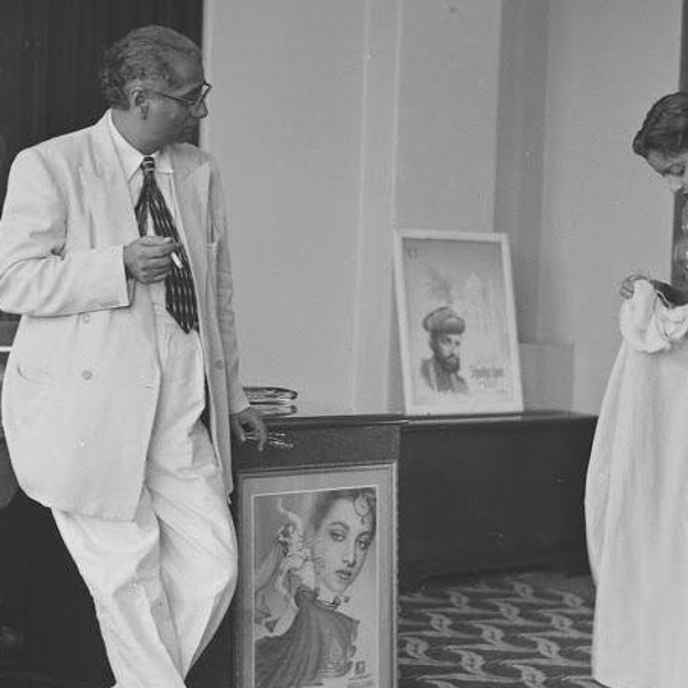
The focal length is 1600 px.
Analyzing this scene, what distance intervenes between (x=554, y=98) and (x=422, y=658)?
341 cm

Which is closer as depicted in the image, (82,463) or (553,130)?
(82,463)

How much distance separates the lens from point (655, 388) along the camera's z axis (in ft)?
14.0

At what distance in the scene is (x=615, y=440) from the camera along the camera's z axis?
14.1 ft

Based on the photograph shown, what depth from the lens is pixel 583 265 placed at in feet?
25.8

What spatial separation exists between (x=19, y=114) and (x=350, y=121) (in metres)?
1.67

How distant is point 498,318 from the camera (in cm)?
738

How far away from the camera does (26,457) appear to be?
3743 millimetres

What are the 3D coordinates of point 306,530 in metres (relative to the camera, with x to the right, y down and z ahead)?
(-0.11, 0.53, 4.51)

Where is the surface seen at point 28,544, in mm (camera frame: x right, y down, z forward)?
(-941, 596, 4759)

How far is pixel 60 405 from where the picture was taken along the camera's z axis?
3.70 meters

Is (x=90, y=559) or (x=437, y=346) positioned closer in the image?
(x=90, y=559)

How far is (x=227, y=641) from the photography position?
4347 mm

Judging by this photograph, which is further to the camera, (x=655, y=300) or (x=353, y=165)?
(x=353, y=165)

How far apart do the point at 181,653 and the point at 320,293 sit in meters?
3.55

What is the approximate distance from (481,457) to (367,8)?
2110 mm

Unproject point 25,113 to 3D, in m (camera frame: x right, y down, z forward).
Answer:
(-1.25, -0.91, 6.27)

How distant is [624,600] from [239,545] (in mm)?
1048

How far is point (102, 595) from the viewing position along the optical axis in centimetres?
372

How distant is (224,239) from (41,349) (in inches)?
23.7

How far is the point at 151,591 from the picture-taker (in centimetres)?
375
